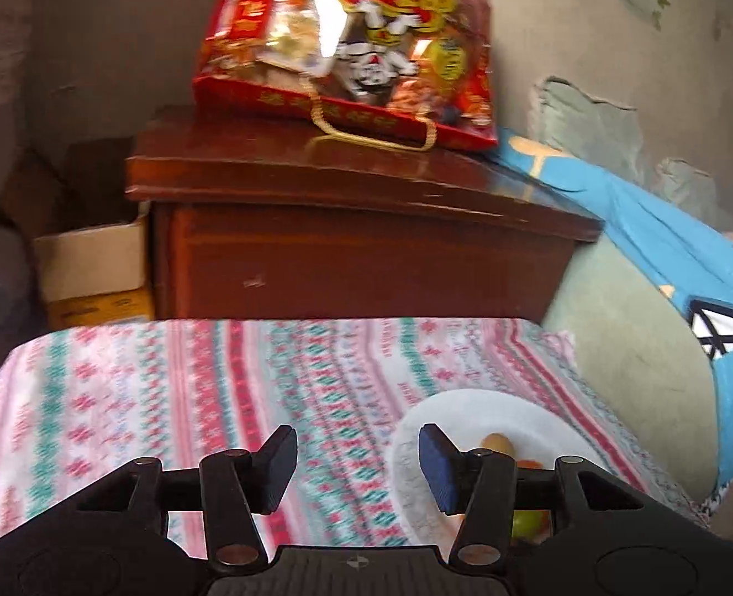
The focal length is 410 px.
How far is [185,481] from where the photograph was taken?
0.277 feet

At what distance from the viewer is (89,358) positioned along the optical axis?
26.8 cm

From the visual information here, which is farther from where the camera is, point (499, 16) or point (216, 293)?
point (499, 16)

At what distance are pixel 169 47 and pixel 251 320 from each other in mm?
486

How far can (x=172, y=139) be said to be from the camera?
282 millimetres

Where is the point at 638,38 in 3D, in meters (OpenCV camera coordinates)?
(0.709, -0.701, 0.741)

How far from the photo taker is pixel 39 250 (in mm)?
323

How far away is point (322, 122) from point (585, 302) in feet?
1.256

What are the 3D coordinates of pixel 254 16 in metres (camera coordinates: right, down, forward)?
(-0.125, -0.327, 0.382)

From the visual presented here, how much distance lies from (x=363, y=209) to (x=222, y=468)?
252 millimetres

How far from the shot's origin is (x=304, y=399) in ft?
1.017

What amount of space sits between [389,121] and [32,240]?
43.9 cm

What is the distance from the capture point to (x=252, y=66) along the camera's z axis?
40.1 centimetres

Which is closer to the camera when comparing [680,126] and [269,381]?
[269,381]

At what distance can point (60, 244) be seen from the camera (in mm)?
332

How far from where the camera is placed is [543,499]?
86 millimetres

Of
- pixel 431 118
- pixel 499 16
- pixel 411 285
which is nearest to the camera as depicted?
pixel 411 285

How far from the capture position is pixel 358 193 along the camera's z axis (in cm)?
29.3

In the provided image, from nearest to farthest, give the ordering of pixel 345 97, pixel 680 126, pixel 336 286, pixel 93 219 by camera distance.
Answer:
1. pixel 336 286
2. pixel 345 97
3. pixel 93 219
4. pixel 680 126

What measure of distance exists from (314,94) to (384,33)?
0.113 meters

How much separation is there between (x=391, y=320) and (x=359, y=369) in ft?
0.199

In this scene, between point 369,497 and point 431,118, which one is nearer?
point 369,497

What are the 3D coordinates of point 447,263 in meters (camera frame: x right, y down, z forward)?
(0.076, -0.033, 0.383)
